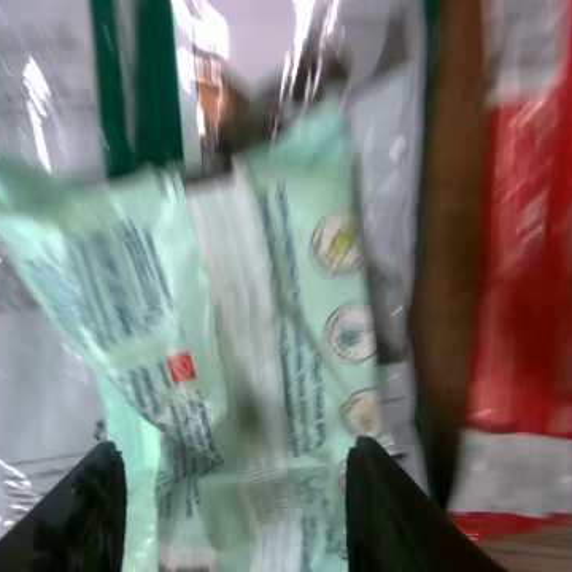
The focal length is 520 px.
What is the fingertip distance to the red plastic packet?
12.7 centimetres
lateral delta fingertips to the black-and-white barcode label at (528, 24)
right by 7.4 centimetres
For the gripper to line up with the black-and-white barcode label at (528, 24), what vertical move in the tool frame is needed?
up by 7.5 centimetres
please estimate depth for the black-and-white barcode label at (528, 24)
12.9 centimetres
